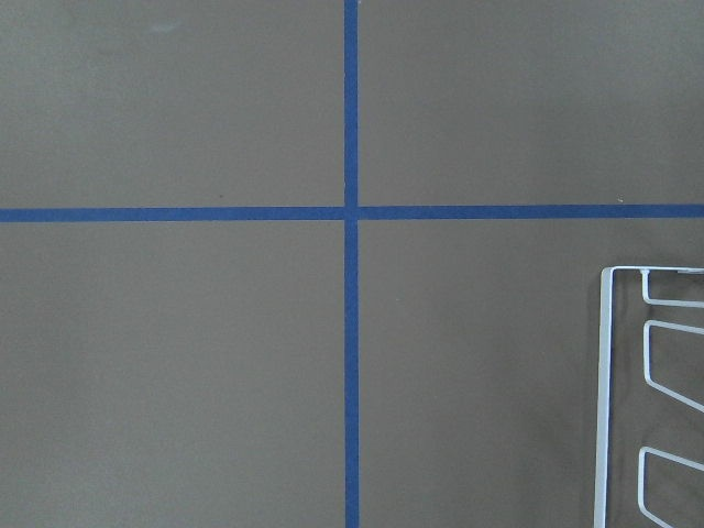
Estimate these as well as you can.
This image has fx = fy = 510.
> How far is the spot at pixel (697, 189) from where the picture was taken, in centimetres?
37.8 cm
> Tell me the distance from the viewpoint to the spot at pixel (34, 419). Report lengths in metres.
0.385 m
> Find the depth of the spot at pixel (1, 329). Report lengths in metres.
0.389 m
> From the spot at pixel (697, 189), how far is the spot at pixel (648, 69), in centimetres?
9.7 cm
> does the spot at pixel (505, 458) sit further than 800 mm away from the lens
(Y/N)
N
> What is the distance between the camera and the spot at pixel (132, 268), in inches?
15.3 in
